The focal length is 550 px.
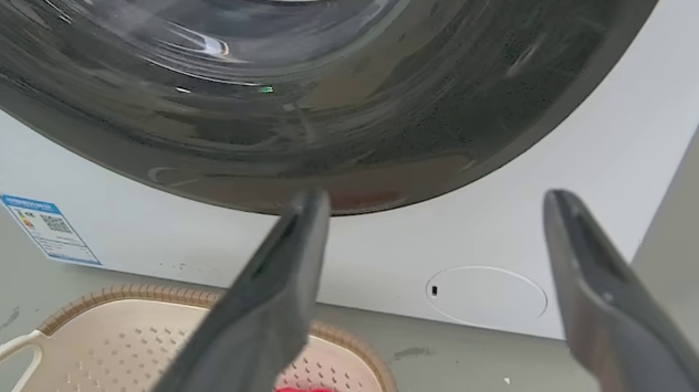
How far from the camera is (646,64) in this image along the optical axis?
28.5 centimetres

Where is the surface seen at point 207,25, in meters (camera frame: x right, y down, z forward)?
(-0.094, -0.114, 0.372)

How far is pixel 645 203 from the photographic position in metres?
0.365

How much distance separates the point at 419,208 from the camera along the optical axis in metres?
0.436

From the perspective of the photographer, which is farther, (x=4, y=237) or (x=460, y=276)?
(x=4, y=237)

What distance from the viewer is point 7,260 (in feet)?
2.397

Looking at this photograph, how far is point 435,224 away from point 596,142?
0.153 meters

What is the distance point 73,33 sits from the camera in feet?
1.218

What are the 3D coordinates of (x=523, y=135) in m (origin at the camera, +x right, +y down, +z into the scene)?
(0.093, -0.033, 0.284)

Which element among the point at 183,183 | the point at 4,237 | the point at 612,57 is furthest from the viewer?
the point at 4,237

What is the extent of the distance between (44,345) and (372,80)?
1.133ft

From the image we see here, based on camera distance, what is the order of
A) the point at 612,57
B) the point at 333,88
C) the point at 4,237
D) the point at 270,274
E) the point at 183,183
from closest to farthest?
the point at 270,274 → the point at 612,57 → the point at 333,88 → the point at 183,183 → the point at 4,237

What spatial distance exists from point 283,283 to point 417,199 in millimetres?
265

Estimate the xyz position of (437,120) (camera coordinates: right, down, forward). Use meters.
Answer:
(0.050, -0.044, 0.310)

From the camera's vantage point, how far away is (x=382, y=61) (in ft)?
1.030

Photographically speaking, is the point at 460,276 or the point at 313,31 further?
the point at 460,276

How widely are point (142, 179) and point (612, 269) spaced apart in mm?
397

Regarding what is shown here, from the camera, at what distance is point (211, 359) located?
78mm

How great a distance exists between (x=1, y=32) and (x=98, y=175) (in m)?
0.165

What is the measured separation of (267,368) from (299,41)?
29.3 centimetres

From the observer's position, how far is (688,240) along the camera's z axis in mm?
625

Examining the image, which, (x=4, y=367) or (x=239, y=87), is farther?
(x=4, y=367)

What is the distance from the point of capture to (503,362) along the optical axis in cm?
55.4
